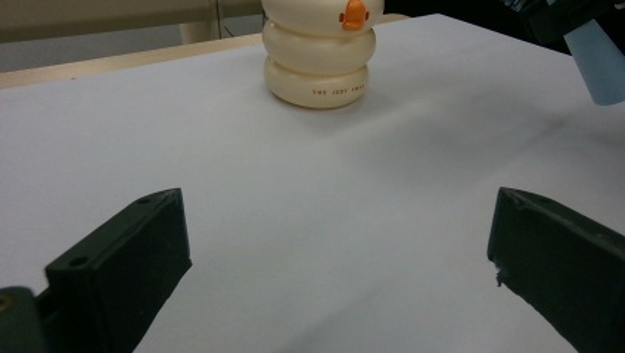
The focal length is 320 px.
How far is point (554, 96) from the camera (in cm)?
36.2
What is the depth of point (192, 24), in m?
1.753
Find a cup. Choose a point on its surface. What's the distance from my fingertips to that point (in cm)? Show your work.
Where the fingertips would meet: at (339, 197), depth ~ 11.4 cm
Cup: at (317, 56), depth ~ 26.2 cm
Ahead = object depth - fingertip depth = 26.2 - 11.4 = 14.8 cm
Right of the fingertips ~ -0.5 cm
Down from the fingertips ~ -10.6 cm
Total distance = sqrt(ahead**2 + right**2 + down**2) = sqrt(14.8**2 + (-0.5)**2 + (-10.6)**2) = 18.2 cm
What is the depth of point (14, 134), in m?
0.236
